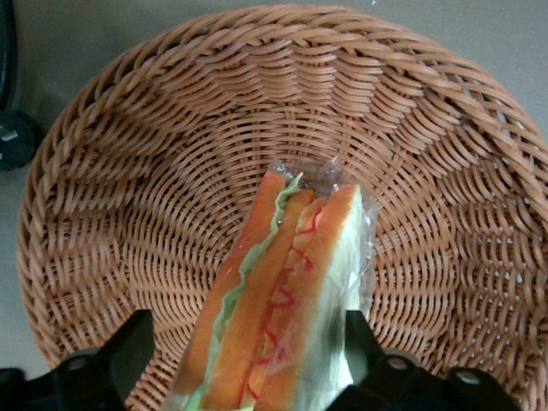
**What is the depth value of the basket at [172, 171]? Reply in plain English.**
In this image, the depth of the basket at [172, 171] is roughly 20.7 centimeters.

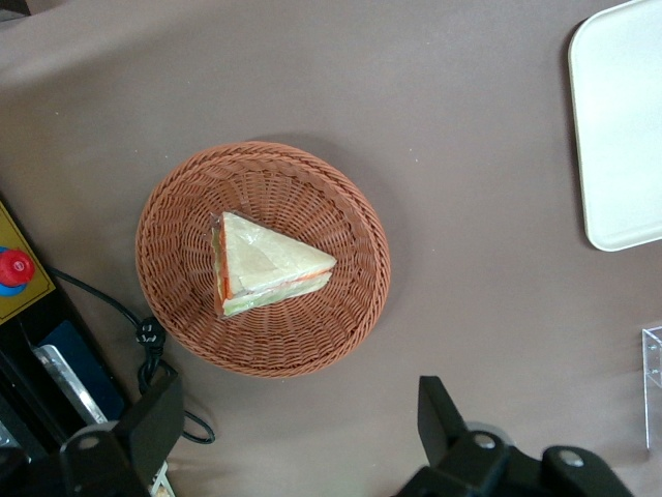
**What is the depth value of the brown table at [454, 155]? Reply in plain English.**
In this image, the depth of the brown table at [454, 155] is roughly 46.0 centimeters.

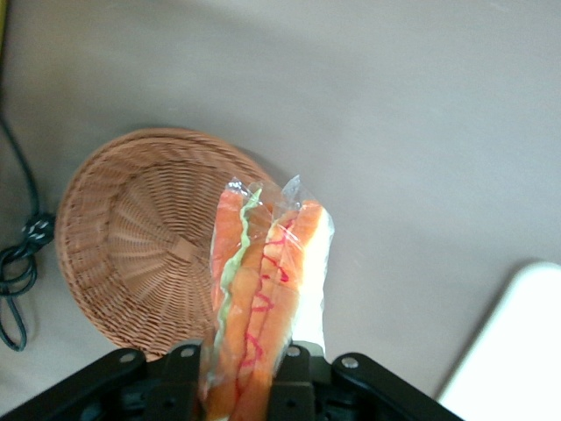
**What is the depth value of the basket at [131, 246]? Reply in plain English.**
In this image, the depth of the basket at [131, 246] is roughly 43.9 centimeters.

